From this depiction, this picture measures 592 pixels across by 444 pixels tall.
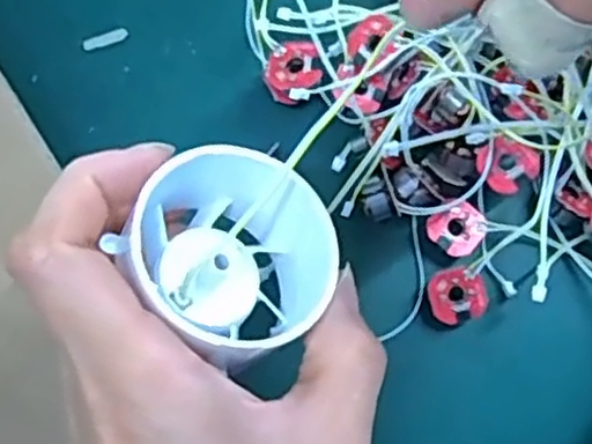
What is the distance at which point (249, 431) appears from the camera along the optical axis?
172mm

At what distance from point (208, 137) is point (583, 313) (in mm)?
154

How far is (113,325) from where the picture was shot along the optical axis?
0.163m

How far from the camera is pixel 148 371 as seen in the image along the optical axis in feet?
0.534

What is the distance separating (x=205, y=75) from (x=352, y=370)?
0.166 metres

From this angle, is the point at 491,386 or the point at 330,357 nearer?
the point at 330,357

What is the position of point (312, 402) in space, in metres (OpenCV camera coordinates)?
(0.004, 0.040, 0.180)

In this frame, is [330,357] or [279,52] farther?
[279,52]

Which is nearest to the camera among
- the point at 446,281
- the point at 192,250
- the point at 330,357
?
the point at 330,357

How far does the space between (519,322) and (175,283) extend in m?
0.152

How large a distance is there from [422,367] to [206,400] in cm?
14.7

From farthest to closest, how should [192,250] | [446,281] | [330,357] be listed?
[446,281] → [192,250] → [330,357]

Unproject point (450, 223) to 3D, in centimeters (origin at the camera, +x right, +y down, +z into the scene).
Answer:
(5.6, 0.1, 29.8)

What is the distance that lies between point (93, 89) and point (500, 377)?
0.613 ft

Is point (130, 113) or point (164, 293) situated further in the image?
point (130, 113)

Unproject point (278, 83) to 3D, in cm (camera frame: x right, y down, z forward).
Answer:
(-0.6, -4.9, 29.0)

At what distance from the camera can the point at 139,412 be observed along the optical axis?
16.3 cm

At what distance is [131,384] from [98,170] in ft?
0.157

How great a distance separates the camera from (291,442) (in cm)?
17.5

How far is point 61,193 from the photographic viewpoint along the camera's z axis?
173 millimetres

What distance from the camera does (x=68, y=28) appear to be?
12.32 inches

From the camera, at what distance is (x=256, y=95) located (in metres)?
0.309

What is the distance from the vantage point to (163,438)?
0.163 meters
